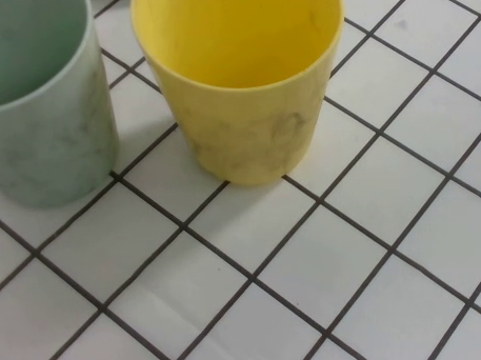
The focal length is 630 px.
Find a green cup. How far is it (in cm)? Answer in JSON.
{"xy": [47, 132], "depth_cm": 23.4}
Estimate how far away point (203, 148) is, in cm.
27.2
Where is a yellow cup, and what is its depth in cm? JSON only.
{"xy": [237, 30], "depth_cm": 28.6}
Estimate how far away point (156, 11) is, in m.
0.25
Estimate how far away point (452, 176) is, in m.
0.31
